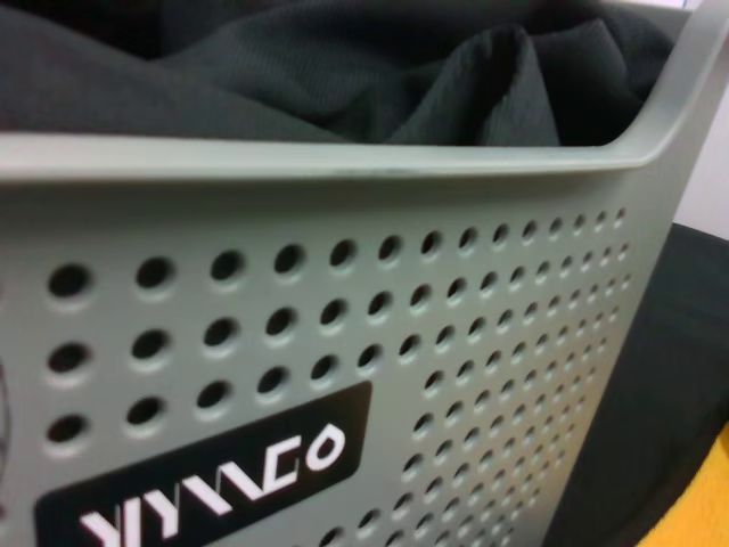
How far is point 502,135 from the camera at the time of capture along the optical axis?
12.7 cm

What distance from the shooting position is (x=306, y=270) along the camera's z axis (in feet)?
0.336

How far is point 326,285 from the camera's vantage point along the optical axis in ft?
0.349

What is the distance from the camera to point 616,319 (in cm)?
19.9

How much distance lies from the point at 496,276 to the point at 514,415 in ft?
0.175

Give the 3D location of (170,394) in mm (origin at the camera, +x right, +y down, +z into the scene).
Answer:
(-25, 16, 94)

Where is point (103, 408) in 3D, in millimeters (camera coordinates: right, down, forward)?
(-32, 17, 88)

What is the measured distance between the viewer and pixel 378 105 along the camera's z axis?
0.169 m

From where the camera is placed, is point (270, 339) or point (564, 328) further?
point (564, 328)

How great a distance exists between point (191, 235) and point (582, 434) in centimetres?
17.3

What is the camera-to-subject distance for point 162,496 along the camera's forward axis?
10.0 cm

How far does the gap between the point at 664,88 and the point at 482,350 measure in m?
0.070

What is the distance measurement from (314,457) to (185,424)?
0.030m

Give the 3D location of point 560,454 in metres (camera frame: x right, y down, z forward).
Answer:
(0.063, 0.055, 0.215)

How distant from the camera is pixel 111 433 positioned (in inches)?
3.56

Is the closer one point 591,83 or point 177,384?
point 177,384

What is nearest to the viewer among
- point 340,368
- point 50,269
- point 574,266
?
point 50,269

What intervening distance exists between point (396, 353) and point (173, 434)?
1.74 inches

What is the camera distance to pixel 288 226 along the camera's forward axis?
3.80 inches

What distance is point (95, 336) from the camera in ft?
0.275

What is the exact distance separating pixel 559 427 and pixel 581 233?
0.069 metres

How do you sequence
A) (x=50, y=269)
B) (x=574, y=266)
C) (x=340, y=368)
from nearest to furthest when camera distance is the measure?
(x=50, y=269)
(x=340, y=368)
(x=574, y=266)

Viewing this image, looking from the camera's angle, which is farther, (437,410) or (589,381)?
(589,381)
